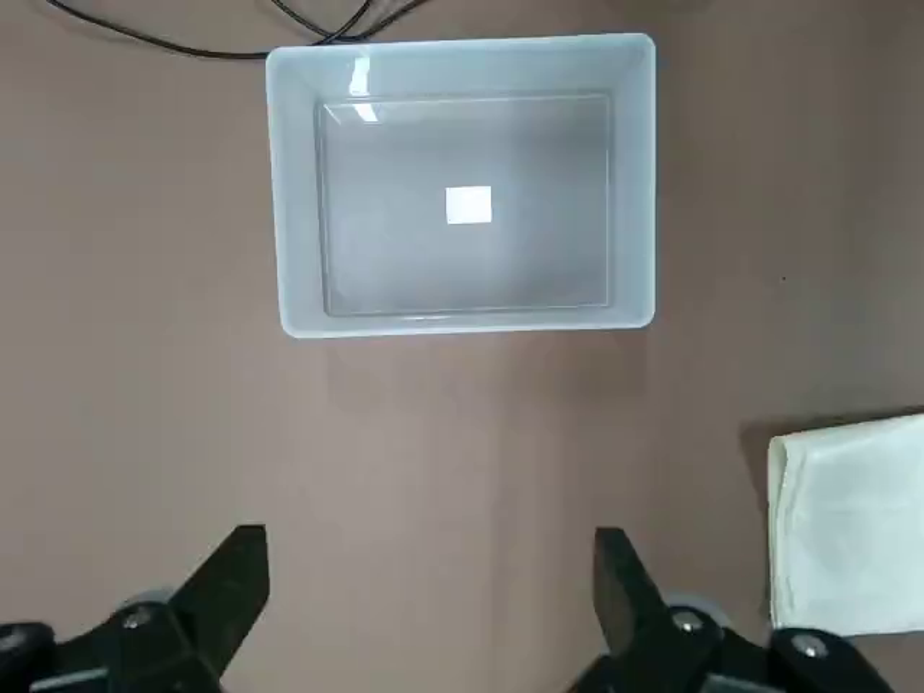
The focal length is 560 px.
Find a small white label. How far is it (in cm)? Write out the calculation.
Position in the image: (468, 204)
Edges: (446, 205), (491, 205)
Size in pixels = 491 - 446 = 45 px
True size ~ 4.5 cm
Depth = focal length * true size / size in pixels = 560 * 4.5 / 45 = 56.0 cm
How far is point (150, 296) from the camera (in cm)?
58.4
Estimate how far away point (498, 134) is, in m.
0.561
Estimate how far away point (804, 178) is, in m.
0.559
